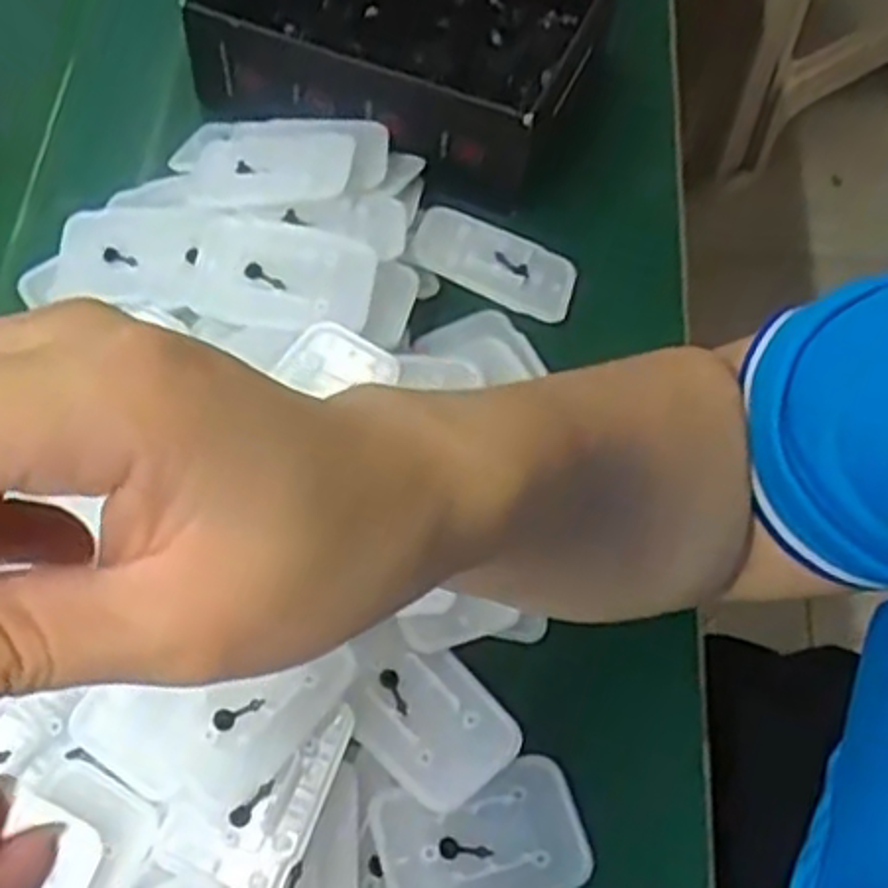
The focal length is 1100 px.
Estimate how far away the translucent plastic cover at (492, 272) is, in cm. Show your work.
Endpoints: (415, 230), (572, 298)
Actual size ≈ 7.2 cm
Apparent size = √((572 − 415)² + (298 − 230)²) = 171 px
Depth = focal length × actual size / apparent size = 1100 × 7.2 / 171 = 46.3 cm
